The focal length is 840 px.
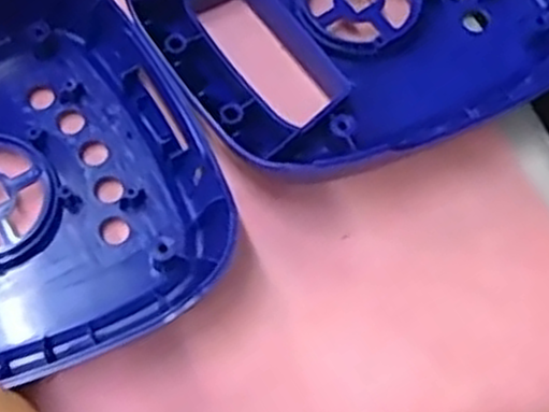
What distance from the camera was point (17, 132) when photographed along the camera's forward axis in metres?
0.347

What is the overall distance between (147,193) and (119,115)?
0.126ft

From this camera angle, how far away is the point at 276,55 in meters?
0.378

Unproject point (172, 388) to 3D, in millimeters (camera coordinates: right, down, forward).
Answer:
(-39, 69, 315)

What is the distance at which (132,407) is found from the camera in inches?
12.22

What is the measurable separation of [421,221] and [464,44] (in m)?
0.088

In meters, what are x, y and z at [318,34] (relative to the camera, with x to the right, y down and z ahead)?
(0.018, -0.074, 0.372)

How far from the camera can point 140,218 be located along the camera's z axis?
1.108 feet

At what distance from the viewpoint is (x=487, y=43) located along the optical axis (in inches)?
15.16

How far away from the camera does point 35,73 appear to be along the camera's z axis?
1.176ft

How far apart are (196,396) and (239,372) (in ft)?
0.061

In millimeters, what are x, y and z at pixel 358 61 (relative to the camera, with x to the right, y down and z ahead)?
(35, -62, 372)

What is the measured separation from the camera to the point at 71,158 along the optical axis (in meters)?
0.343

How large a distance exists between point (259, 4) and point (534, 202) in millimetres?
144

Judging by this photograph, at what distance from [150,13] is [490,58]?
149 mm

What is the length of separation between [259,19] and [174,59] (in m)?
0.056

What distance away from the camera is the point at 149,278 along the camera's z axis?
0.329m

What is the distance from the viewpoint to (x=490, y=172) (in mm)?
364
